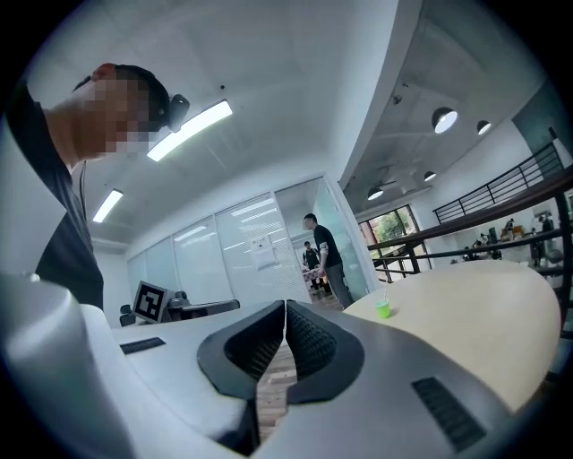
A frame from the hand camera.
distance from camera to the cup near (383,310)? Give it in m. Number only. 0.487
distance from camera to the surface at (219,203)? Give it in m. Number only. 2.213
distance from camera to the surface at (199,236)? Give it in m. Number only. 2.141
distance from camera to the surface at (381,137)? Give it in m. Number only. 2.848
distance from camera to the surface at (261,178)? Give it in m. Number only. 2.223
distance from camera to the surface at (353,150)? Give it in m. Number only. 1.415
